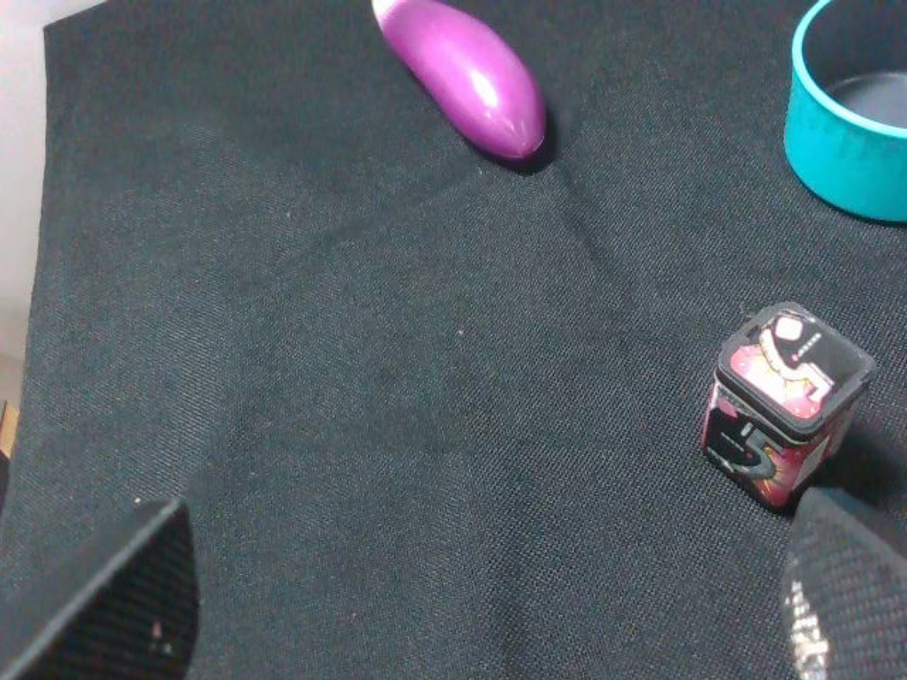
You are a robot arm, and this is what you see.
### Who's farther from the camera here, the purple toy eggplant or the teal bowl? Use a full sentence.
Of the purple toy eggplant and the teal bowl, the one with the larger depth is the purple toy eggplant.

